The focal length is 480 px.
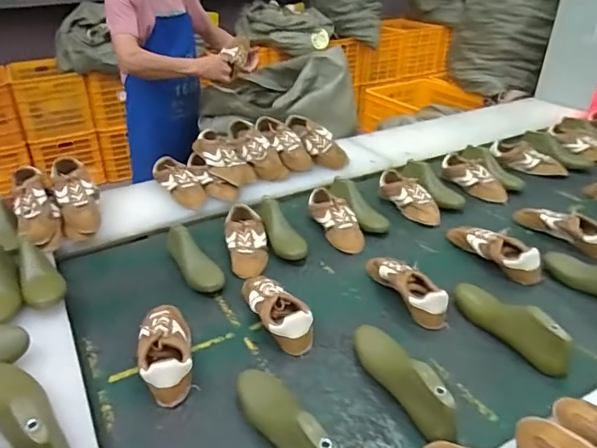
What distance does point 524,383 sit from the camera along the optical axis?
0.86 meters

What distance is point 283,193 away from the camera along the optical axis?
135.9cm

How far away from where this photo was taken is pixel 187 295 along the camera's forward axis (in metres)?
1.00

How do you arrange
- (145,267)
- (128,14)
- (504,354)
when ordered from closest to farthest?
1. (504,354)
2. (145,267)
3. (128,14)

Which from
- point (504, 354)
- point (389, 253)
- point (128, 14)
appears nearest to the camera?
point (504, 354)

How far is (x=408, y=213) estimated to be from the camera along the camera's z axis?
1312mm

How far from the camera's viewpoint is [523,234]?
120.8 cm

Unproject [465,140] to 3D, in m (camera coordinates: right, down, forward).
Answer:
(0.589, -0.296, 1.745)

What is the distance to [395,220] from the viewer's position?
4.259 feet

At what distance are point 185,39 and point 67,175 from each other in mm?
764

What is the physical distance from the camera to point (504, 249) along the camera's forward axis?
108.5 cm

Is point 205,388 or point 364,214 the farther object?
point 364,214

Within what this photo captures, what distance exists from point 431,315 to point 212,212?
63.4cm

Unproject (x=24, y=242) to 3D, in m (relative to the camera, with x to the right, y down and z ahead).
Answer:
(-0.551, 0.036, 0.922)

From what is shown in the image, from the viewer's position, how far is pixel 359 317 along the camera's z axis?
0.95 meters

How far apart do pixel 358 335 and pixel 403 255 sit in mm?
342

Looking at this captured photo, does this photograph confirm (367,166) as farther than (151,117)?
No

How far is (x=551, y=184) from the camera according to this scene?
1.51 m

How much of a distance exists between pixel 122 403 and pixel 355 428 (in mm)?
376

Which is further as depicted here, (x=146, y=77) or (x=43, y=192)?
(x=146, y=77)

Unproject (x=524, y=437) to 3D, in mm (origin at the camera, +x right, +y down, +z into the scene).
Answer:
(286, 271, 629)

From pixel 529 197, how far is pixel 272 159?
75.6 cm

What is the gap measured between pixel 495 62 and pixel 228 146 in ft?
5.10
